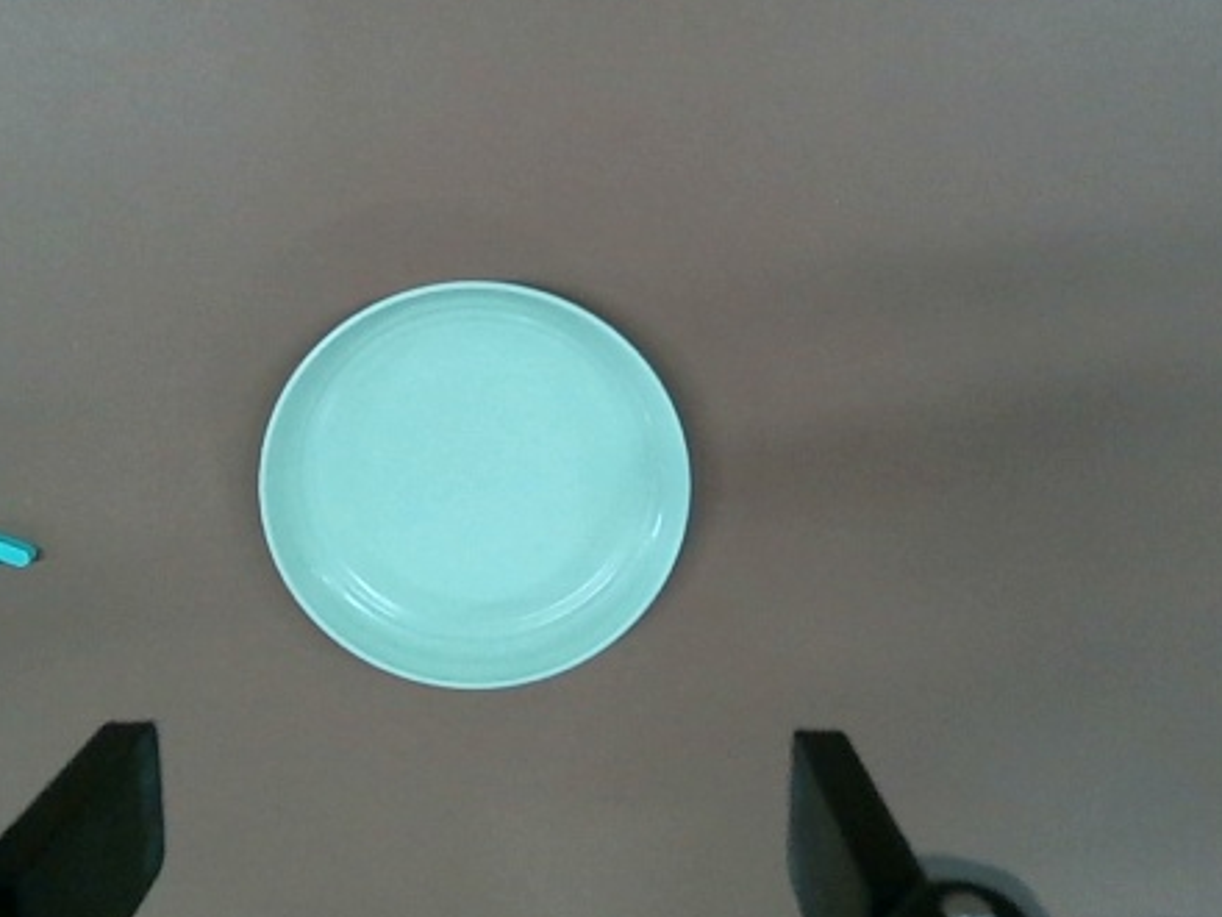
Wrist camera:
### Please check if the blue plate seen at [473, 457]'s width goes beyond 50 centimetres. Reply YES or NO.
NO

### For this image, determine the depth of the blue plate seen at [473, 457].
approximately 51.5 centimetres

